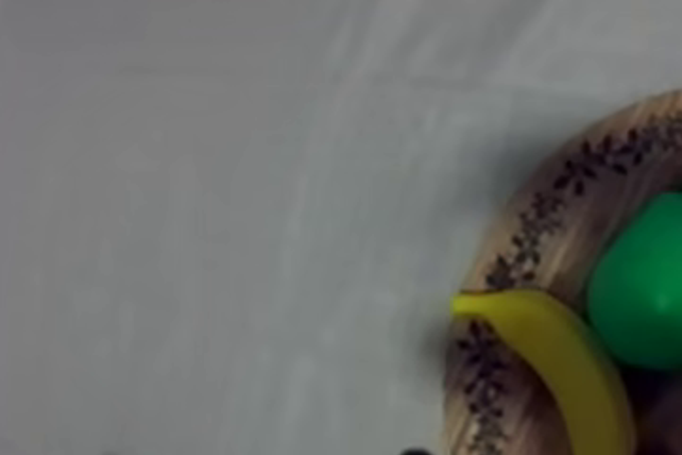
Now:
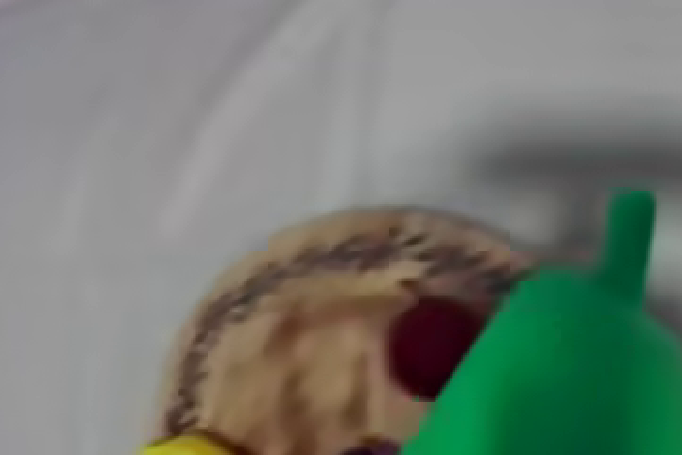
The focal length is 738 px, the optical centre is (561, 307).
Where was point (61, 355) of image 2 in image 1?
[336, 177]
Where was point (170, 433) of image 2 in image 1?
[491, 287]
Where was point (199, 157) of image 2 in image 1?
out of view
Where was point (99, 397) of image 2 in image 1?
[383, 233]
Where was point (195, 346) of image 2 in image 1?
[551, 191]
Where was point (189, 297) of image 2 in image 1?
[546, 136]
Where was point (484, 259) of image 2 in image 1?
out of view
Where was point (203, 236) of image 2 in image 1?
[576, 73]
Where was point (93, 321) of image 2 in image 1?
[395, 144]
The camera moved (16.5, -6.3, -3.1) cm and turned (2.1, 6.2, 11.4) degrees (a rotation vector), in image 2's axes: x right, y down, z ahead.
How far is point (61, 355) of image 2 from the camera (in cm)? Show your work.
Match in image 1: (336, 177)
Lens distortion: too large to triangulate
Depth ≈ 42.8 cm
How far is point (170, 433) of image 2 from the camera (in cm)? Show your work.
Match in image 1: (491, 287)
Lens distortion: too large to triangulate
Depth ≈ 40.3 cm
